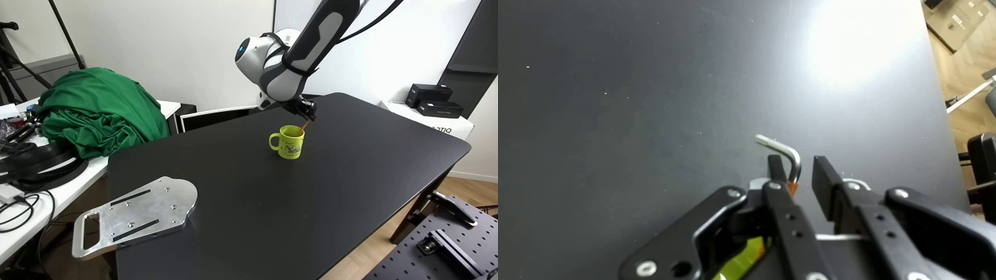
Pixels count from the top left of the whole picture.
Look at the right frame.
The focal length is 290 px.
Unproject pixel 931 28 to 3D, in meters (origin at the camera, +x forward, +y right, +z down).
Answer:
(2.168, 1.388, -0.856)

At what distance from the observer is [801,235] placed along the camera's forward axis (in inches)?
3.49

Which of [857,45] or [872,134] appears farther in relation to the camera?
[857,45]

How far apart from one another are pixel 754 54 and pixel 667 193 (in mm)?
217

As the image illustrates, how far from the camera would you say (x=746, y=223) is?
0.12 meters

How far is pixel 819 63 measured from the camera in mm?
416

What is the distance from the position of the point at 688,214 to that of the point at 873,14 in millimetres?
541

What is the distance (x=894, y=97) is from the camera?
443 mm

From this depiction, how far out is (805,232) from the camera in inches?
3.52

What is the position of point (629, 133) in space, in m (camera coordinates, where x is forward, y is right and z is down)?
(0.284, -0.118, -0.008)

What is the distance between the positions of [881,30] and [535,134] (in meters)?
0.52

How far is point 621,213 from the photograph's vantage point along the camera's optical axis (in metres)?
0.25

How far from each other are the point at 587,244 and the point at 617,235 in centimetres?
2.3

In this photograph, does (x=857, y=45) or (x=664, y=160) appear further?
(x=857, y=45)

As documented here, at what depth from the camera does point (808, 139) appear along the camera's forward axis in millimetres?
355

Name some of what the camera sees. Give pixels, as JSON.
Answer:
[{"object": "bent silver metal rod", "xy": [795, 171]}]

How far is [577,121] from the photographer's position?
272 mm

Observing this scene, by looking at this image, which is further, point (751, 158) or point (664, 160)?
point (751, 158)
